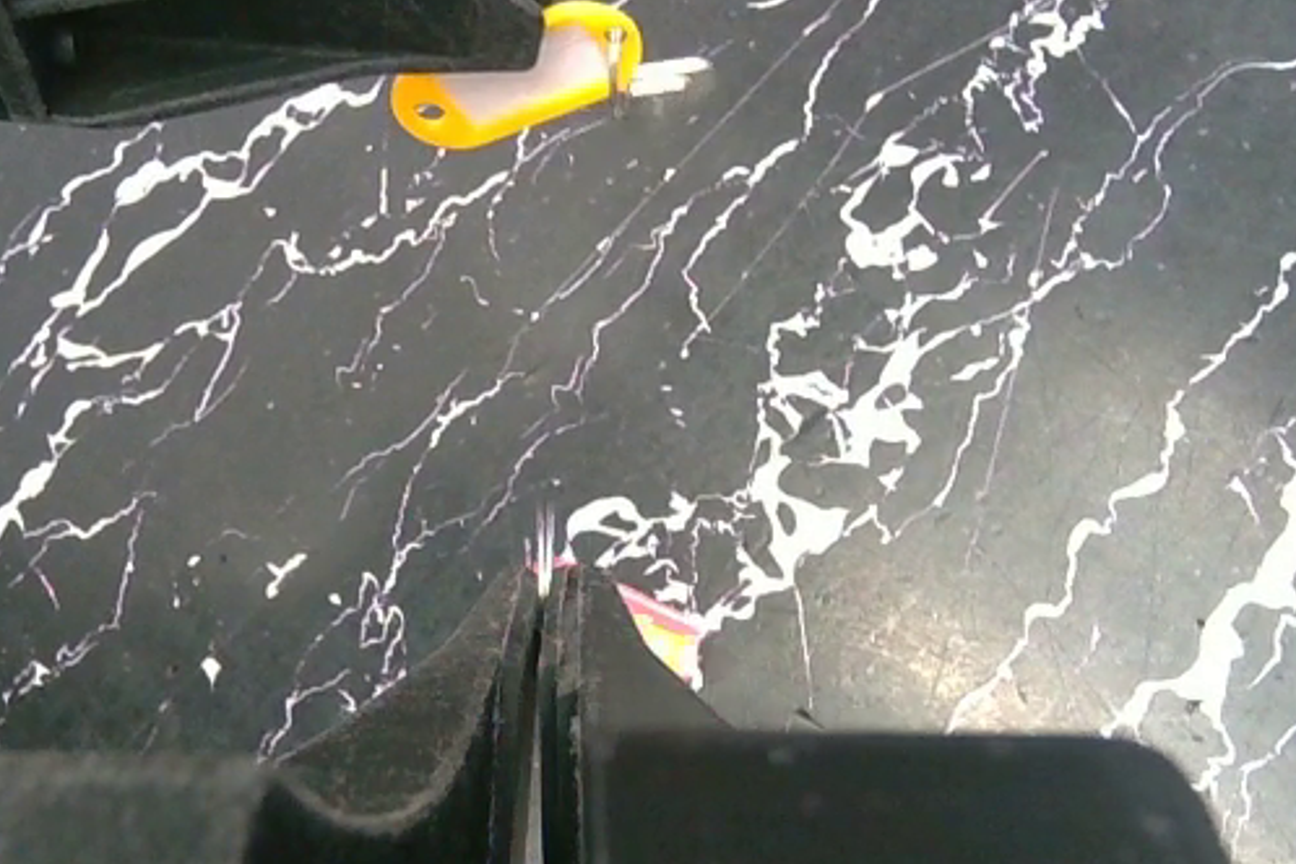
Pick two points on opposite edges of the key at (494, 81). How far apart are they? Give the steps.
Actual span ≈ 4.7 cm
Edge pixels: (393, 111), (641, 40)
Span in pixels = sqrt((641 - 393)^2 + (111 - 40)^2) = 258 px
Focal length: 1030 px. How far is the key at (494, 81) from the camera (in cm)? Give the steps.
Depth = focal length * actual span / span in pixels = 1030 * 4.7 / 258 = 18.8 cm
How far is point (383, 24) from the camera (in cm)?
15.9
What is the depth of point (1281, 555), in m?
0.238
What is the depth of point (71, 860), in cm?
3.1
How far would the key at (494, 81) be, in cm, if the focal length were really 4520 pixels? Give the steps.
Depth = focal length * actual span / span in pixels = 4520 * 4.7 / 258 = 82.3 cm
